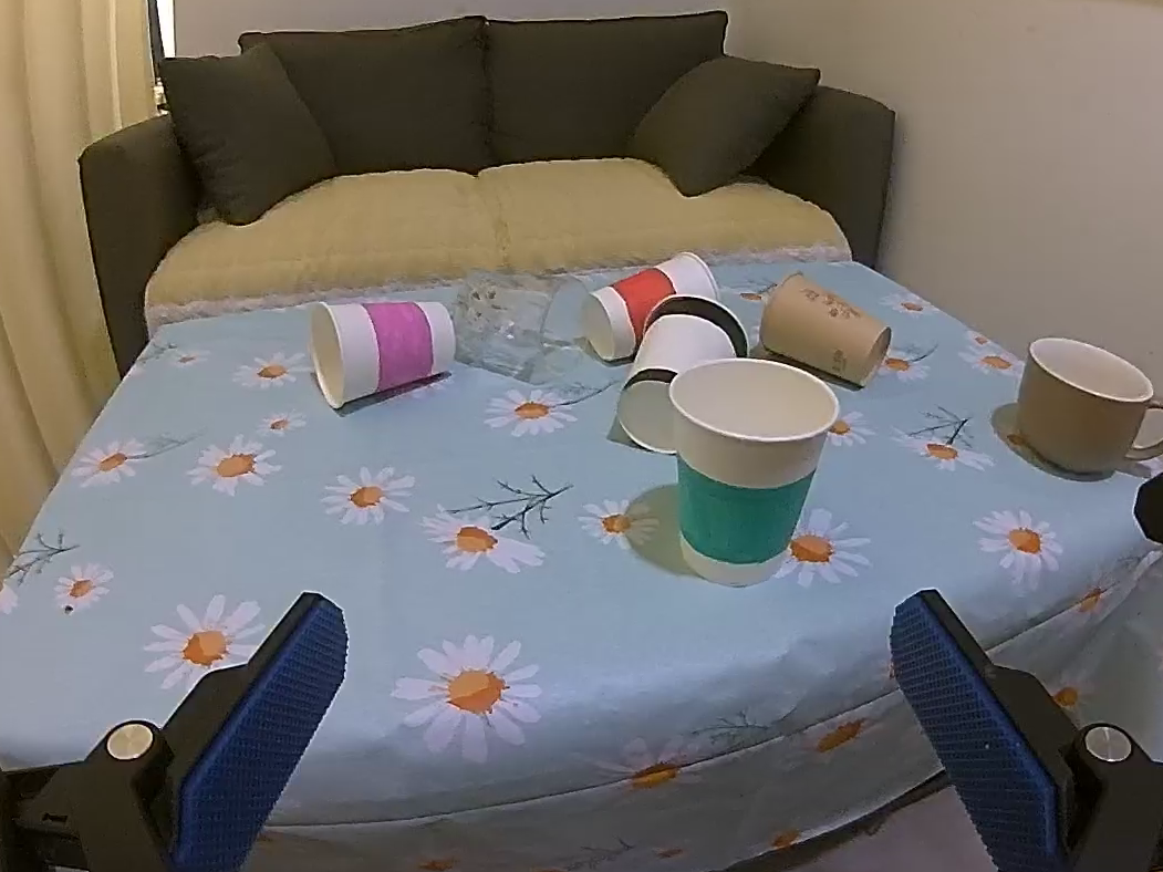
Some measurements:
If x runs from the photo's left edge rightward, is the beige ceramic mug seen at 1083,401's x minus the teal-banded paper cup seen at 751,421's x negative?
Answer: No.
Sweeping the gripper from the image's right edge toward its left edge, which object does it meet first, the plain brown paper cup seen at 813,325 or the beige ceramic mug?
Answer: The beige ceramic mug.
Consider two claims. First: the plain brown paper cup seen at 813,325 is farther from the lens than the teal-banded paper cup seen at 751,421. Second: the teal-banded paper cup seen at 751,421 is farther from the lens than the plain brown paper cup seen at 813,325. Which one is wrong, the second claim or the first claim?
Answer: The second claim.
